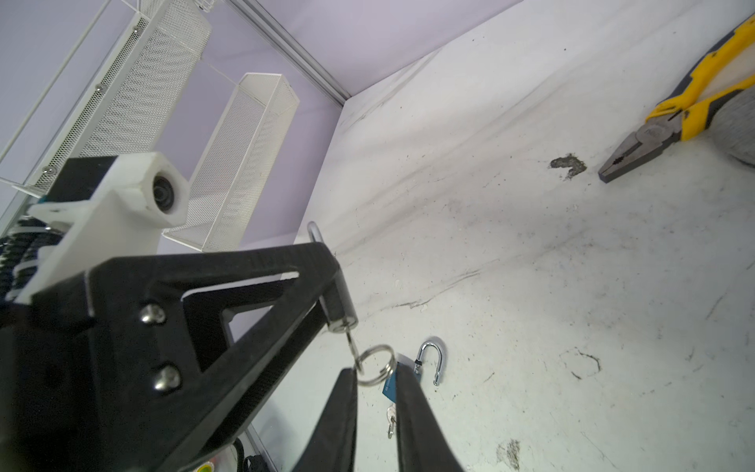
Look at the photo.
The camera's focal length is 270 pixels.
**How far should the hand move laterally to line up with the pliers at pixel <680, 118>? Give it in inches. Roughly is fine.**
right by 9 in

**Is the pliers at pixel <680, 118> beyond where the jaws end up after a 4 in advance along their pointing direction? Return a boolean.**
true

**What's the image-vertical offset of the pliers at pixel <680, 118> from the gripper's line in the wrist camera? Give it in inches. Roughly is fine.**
up by 3 in

